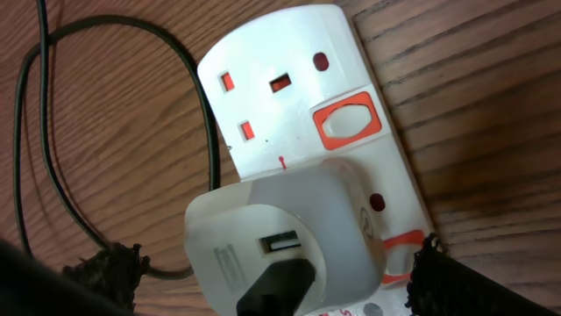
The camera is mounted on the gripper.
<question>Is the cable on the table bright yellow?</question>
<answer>No, the cable is dark, close to black.</answer>
<question>Can you tell how far the white rocker switch located at column 348, row 120 is from the camera?</question>
<answer>The depth of the white rocker switch located at column 348, row 120 is 4 inches.</answer>
<question>The white plastic power strip located at column 289, row 97 closer than 5 inches to the fingertips?</question>
<answer>Yes.</answer>
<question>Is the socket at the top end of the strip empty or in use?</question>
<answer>The socket at the top end is empty.</answer>
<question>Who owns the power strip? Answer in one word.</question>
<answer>Unknown</answer>
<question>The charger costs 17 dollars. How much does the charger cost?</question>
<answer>17 dollars</answer>
<question>Left or right: which way must the jaws travel to line up with the charger located at column 342, row 219?</question>
<answer>In the photo, the charger located at column 342, row 219 is found to the right of the gripper.</answer>
<question>In the gripper's frame of reference, is the charger located at column 342, row 219 up or down from the jaws' axis, and how much?</question>
<answer>Relative to where the jaws point in the wrist view, the charger located at column 342, row 219 is 1 inch up.</answer>
